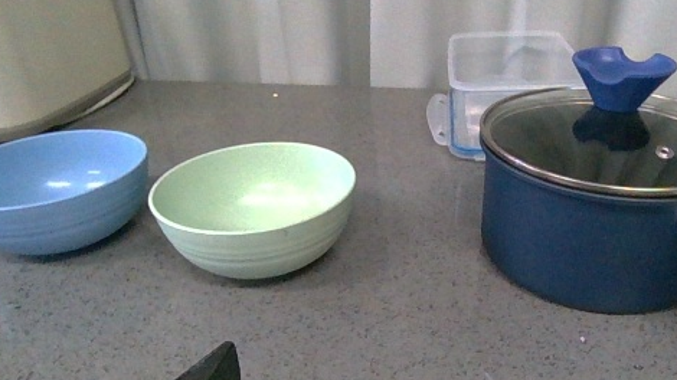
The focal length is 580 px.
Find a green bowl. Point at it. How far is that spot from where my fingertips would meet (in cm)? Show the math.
Where the fingertips would meet: pixel (462, 359), depth ≈ 10.0 cm
Green bowl: pixel (248, 209), depth ≈ 42.9 cm
Forward = object depth − fingertip depth = 42.9 − 10.0 = 32.9 cm
Right of the fingertips ≈ -13.4 cm
Down from the fingertips ≈ -3.8 cm
Straight-line distance = √(forward² + right² + down²) = √(32.9² + (-13.4)² + (-3.8)²) = 35.7 cm
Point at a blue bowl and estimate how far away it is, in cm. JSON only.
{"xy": [5, 190], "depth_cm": 42.3}
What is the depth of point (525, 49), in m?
0.698
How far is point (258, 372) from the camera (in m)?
0.305
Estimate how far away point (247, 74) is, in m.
0.770
